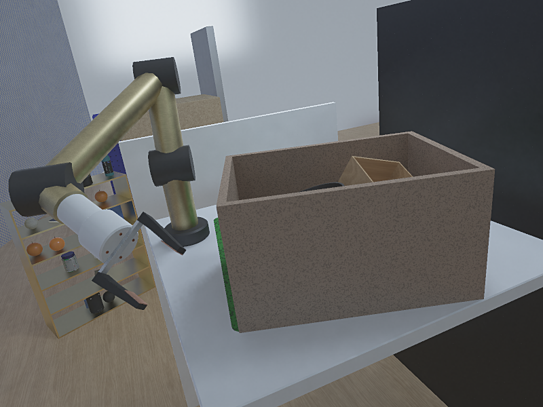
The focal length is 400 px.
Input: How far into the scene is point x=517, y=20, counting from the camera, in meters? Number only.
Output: 0.848
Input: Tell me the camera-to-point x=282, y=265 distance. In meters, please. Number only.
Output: 0.596
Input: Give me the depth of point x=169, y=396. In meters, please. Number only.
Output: 1.599
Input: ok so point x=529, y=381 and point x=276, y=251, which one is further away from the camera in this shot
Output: point x=529, y=381
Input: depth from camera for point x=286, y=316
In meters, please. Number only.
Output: 0.629
